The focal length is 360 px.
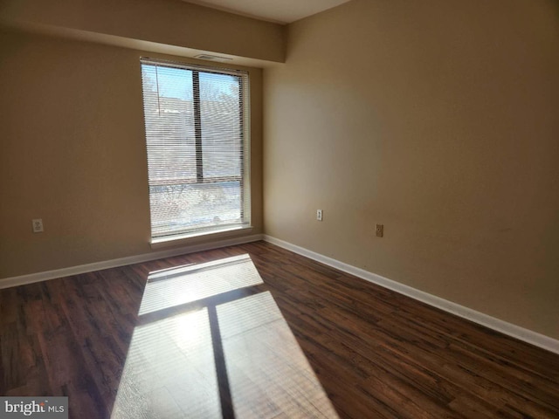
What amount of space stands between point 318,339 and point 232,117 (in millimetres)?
2843

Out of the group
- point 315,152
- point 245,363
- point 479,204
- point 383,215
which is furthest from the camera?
point 315,152

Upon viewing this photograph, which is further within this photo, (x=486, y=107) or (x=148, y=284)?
(x=148, y=284)

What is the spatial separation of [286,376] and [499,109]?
209cm

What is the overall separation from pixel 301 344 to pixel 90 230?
2.37 metres

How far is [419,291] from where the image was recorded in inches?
114

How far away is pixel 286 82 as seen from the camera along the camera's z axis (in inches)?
157

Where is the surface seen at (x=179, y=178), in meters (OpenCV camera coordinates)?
(-1.09, -0.34, 3.91)

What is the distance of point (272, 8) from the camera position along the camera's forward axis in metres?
3.38

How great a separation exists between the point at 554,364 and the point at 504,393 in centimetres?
50

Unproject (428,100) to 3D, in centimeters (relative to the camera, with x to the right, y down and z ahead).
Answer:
(111, -81, 267)

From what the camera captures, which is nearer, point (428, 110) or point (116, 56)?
point (428, 110)

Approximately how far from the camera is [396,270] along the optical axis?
3.06 metres

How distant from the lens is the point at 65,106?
316 centimetres

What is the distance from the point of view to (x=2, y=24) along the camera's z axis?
271cm

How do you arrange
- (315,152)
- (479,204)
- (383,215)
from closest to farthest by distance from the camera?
(479,204), (383,215), (315,152)

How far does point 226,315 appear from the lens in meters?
2.62

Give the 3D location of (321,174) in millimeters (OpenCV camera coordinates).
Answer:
(435, -363, 3682)

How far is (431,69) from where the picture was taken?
2627 mm

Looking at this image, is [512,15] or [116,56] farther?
[116,56]

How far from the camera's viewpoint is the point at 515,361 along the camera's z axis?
82.1 inches

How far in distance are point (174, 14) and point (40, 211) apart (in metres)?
2.11

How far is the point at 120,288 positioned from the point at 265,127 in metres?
2.45
